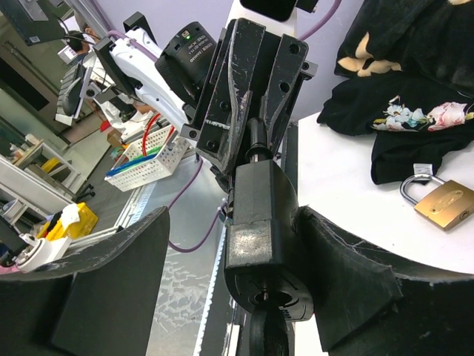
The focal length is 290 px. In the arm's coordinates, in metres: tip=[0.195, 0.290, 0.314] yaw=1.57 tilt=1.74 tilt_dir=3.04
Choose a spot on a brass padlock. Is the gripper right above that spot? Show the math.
Brass padlock: pixel (448, 204)
Spot straight below the gripper: below the picture
Error right in the picture ≈ 0.167 m
Error up in the picture ≈ 0.169 m
Picture right, in the arm's axes = (cos(yaw), sin(yaw)) = (cos(1.57), sin(1.57)) = (0.001, 1.000)
Picture up, in the arm's axes = (-sin(yaw), cos(yaw)) = (-1.000, 0.001)
Move = error right × picture right + error up × picture up = 0.167 × (0.001, 1.000) + 0.169 × (-1.000, 0.001) = (-0.169, 0.167) m
Goal = tip + move = (0.195, 0.290) + (-0.169, 0.167) = (0.026, 0.457) m
Distance to move = √((-0.169)² + 0.167²) = 0.238 m
Lined up (within 0.02 m)? 0.238 ≥ 0.02, so no
